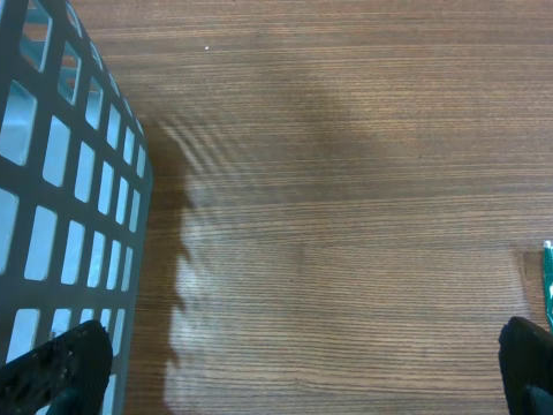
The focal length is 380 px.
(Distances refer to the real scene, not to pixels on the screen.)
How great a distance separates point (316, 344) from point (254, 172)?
13.7cm

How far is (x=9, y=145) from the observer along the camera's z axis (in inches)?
11.88

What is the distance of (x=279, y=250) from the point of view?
0.918 ft

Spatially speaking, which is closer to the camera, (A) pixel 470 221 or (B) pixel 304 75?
(A) pixel 470 221

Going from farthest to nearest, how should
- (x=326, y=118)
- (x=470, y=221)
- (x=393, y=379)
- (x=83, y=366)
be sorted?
1. (x=326, y=118)
2. (x=470, y=221)
3. (x=393, y=379)
4. (x=83, y=366)

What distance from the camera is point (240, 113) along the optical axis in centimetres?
31.4

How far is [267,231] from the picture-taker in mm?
285

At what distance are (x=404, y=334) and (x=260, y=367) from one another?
10.3cm

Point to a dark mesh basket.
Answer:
(30, 208)

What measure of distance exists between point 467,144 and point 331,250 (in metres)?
0.141

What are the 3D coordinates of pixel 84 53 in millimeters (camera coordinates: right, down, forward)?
(-88, -71, 178)

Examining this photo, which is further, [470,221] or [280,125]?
[280,125]

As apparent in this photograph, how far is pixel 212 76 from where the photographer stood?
0.326 m

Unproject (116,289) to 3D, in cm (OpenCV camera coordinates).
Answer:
(-9.4, 4.9, 23.0)

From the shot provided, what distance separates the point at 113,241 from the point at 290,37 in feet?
0.748

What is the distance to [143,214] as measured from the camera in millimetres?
279

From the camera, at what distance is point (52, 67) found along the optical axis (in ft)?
0.500

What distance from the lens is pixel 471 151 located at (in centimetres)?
28.8
